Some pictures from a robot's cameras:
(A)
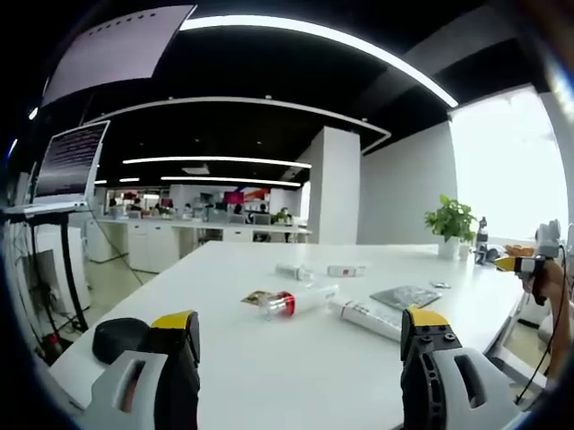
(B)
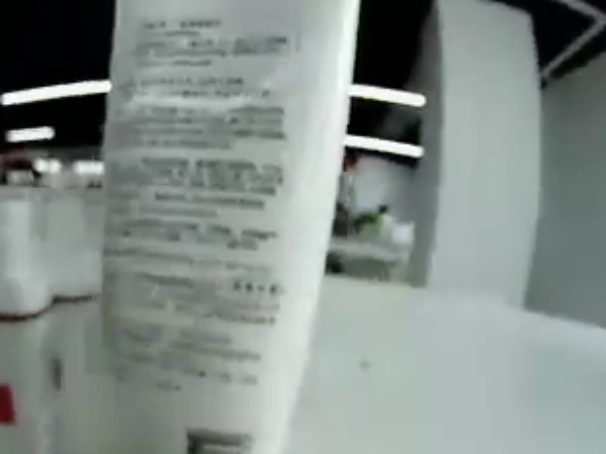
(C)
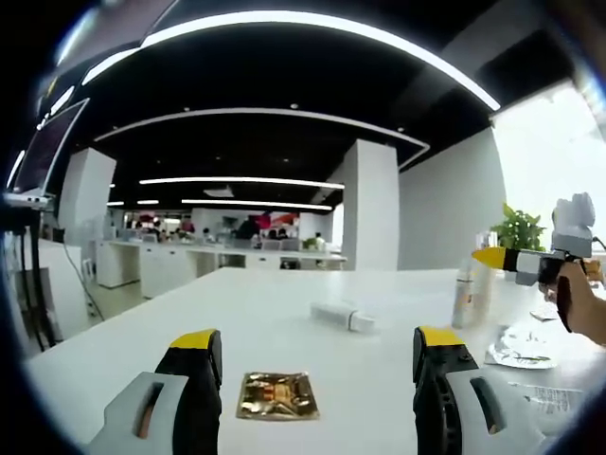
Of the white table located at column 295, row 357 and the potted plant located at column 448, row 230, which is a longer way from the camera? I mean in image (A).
potted plant
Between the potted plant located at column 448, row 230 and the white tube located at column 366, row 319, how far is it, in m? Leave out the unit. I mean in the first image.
0.931
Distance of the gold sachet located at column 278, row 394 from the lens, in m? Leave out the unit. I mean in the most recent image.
0.136
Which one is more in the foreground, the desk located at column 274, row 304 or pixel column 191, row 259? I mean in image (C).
desk located at column 274, row 304
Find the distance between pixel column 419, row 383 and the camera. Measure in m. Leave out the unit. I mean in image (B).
0.334
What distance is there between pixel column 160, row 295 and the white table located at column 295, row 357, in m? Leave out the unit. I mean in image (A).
0.305
